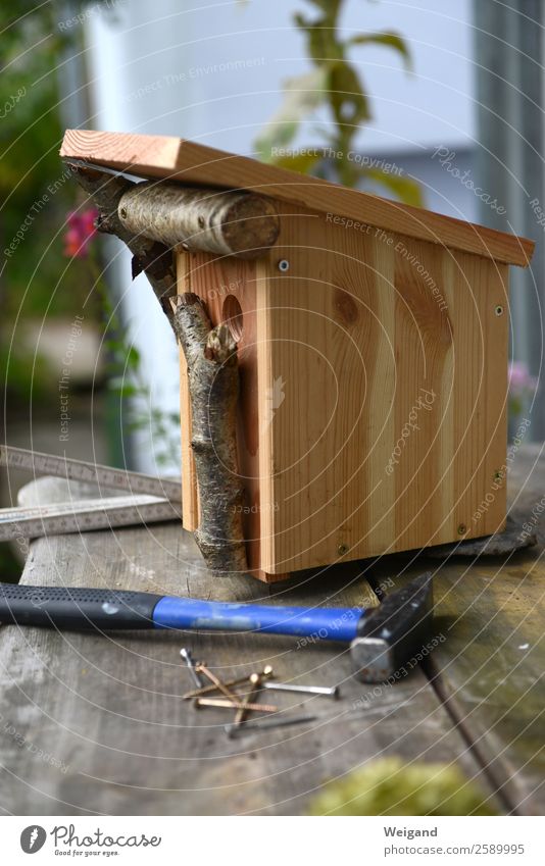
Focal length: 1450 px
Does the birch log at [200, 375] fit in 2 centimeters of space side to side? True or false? false
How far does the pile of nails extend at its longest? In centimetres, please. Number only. 8.8
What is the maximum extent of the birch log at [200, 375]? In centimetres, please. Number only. 27.7
